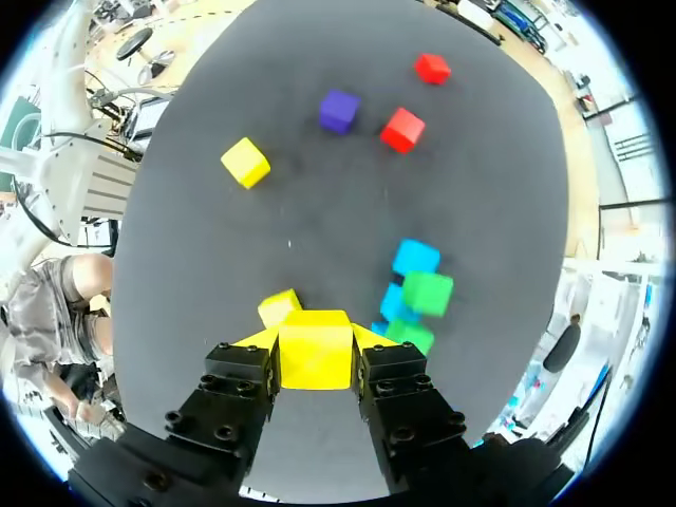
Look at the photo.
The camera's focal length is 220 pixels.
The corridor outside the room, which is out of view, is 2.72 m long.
Compare the yellow cube at (315, 362) with pixel (195, 125): which one is closer to the camera? Format: JSON
=> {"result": "yellow cube at (315, 362)"}
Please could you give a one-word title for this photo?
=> Cubes
the depth at pixel (493, 350)? Measure in meters. Format: JSON
=> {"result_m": 0.209}
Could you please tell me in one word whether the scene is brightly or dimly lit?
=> Brightly
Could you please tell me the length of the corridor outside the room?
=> 2.72 m long
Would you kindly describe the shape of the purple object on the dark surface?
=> The purple object is shaped like a cube.
